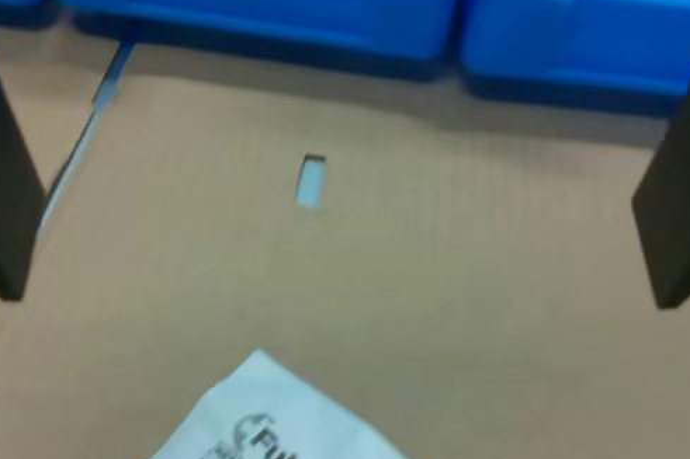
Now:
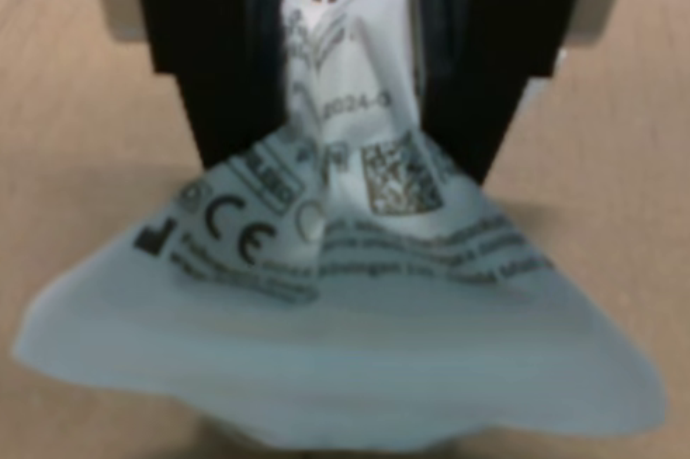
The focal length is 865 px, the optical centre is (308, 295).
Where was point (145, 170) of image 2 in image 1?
[107, 423]
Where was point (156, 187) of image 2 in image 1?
[113, 436]
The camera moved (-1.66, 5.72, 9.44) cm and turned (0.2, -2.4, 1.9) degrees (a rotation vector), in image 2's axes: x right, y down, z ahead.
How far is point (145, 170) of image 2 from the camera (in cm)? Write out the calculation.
In image 1: (107, 423)
Lens distortion: small
Corrected for the turn = (107, 423) rotated by (-0.2, 2.4, -1.9) degrees = (149, 431)
Shift in y = 431 - 170 = 261 px
Pixels from centre = 431 - 295 = 136 px
Depth = (focal length · move down - pixels from centre · move ahead) / shift = (865 · 5.72 - 136 · 9.44) / 261 = (4947.8 - 1283.84) / 261 = 3663.96 / 261 = 14.0 cm
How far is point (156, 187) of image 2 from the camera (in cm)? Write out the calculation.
In image 1: (113, 436)
Lens distortion: small
Corrected for the turn = (113, 436) rotated by (-0.2, 2.4, -1.9) degrees = (155, 444)
Shift in y = 444 - 187 = 257 px
Pixels from centre = 444 - 295 = 149 px
Depth = (focal length · move down - pixels from centre · move ahead) / shift = (865 · 5.72 - 149 · 9.44) / 257 = (4947.8 - 1406.56) / 257 = 3541.24 / 257 = 13.8 cm
